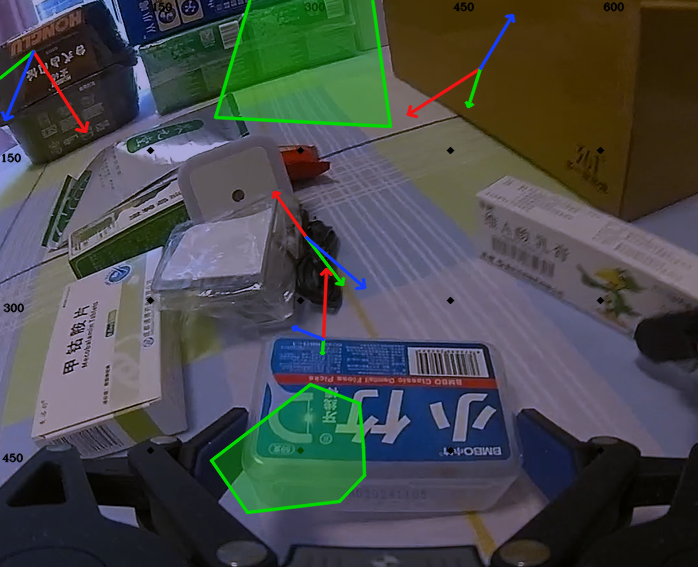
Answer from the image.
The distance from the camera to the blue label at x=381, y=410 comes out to 138 millimetres.
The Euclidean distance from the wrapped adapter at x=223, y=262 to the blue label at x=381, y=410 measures 126 millimetres.
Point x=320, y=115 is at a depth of 449 millimetres.
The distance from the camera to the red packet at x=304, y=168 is 340 millimetres.
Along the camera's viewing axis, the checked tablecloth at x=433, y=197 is 308 millimetres out.
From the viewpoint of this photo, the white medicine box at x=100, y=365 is 204 millimetres away.
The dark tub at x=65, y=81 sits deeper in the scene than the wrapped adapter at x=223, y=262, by 243 millimetres.
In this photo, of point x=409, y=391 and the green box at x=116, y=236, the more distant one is the green box at x=116, y=236.
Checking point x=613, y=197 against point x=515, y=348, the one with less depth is point x=515, y=348.
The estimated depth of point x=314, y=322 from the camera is 238 millimetres.
